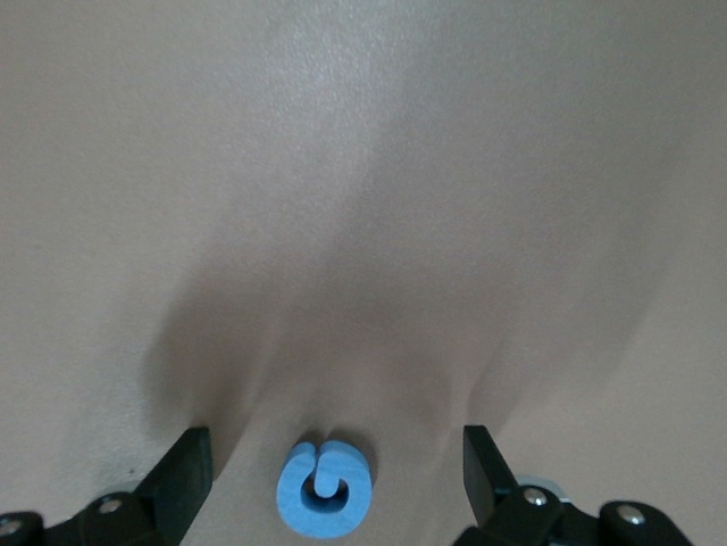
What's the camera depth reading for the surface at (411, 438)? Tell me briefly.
It's 6.0 inches away.
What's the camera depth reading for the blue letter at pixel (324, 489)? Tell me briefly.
Depth: 5.7 inches.
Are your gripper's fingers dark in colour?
Yes, they're black.
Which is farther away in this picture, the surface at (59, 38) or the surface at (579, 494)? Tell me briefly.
the surface at (579, 494)
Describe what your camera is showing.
Your two black gripper fingers reach in at the bottom of the view, with a small curled blue object between them on a plain greyish-beige surface marked by soft shadows.
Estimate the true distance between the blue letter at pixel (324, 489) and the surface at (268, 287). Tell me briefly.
Approximately 2.7 inches.
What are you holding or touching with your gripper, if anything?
You aren't holding anything; your fingers are open with a gap on either side of the blue piece.
